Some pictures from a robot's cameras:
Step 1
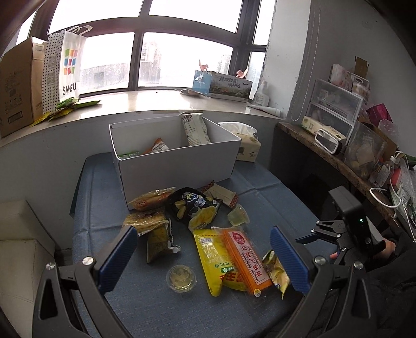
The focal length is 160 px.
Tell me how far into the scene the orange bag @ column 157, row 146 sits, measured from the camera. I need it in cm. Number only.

41.9

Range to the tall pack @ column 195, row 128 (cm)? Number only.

44.8

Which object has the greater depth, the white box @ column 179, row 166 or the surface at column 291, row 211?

surface at column 291, row 211

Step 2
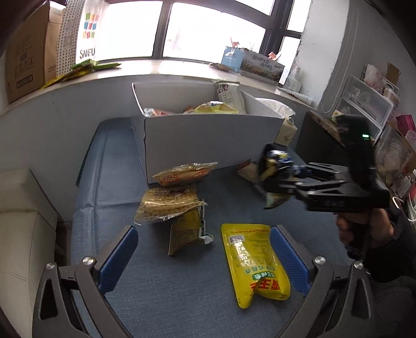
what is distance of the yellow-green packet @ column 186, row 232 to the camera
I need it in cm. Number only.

18.5

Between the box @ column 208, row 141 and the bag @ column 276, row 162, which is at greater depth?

box

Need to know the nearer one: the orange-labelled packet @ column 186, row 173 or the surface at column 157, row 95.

orange-labelled packet @ column 186, row 173

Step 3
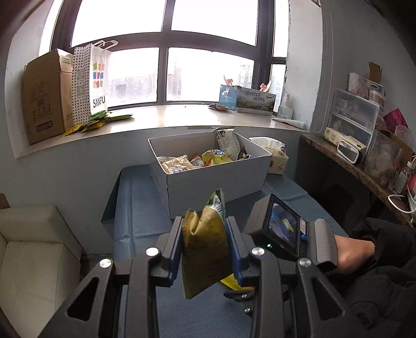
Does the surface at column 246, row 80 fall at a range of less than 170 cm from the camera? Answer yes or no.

Yes.

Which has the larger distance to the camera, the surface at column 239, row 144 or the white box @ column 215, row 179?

surface at column 239, row 144

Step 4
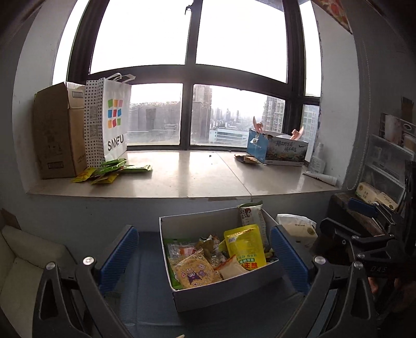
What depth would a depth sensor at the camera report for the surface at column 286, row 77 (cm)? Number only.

83.7

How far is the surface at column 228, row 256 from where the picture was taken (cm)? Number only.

35.7

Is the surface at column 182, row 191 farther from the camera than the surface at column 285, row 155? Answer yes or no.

No.

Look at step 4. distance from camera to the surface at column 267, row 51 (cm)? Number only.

75.5

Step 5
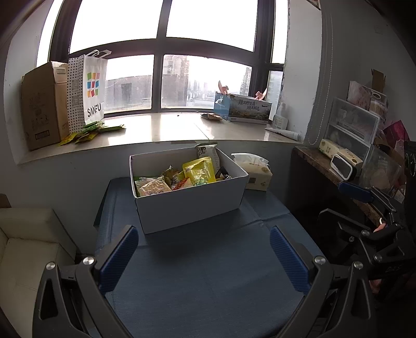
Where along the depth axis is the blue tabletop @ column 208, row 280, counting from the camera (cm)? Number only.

28.5

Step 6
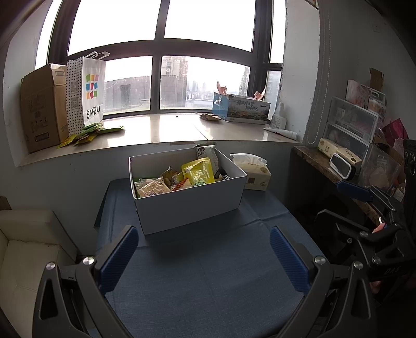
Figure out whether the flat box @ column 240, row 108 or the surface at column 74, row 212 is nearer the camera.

surface at column 74, row 212

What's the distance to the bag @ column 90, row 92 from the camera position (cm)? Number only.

58.7

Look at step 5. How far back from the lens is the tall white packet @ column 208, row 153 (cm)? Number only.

50.4

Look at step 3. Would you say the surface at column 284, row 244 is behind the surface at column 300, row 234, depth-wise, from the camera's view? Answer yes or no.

No.

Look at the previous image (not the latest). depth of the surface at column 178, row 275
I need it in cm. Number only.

28.8

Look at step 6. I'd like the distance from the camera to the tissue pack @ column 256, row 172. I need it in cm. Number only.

52.8

